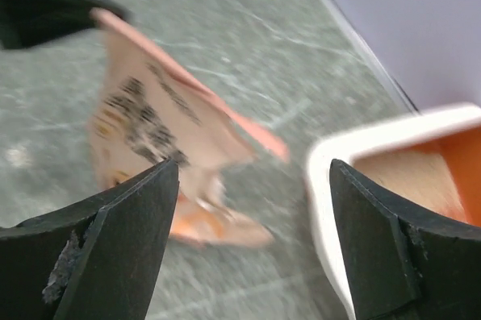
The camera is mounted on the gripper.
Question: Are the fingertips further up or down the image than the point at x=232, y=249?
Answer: up

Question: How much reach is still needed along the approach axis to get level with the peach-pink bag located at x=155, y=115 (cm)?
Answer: around 12.2 cm

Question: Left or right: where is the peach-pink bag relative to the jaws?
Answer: left

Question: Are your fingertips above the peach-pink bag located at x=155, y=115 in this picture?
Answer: no

